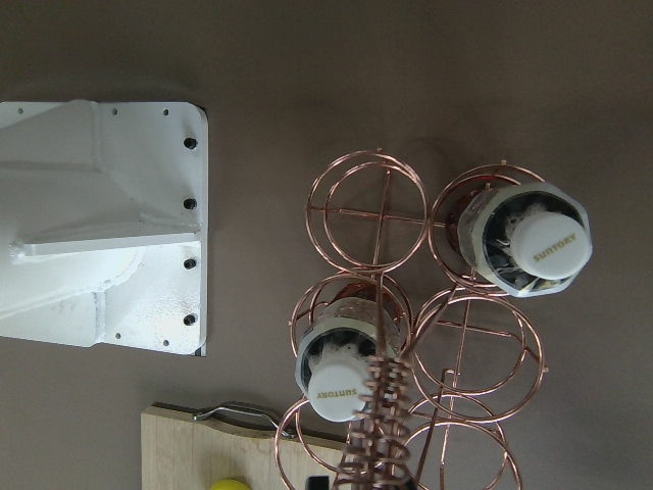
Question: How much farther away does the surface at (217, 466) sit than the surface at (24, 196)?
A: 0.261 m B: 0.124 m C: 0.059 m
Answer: B

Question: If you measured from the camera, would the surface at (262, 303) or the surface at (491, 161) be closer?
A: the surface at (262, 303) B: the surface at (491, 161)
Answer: B

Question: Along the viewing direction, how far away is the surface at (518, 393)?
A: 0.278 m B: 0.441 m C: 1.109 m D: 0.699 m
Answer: B

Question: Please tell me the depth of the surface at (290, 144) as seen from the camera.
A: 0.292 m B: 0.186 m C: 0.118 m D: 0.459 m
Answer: D

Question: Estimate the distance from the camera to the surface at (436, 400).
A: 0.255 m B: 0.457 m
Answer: B

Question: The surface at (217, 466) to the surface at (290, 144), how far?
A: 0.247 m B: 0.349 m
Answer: B

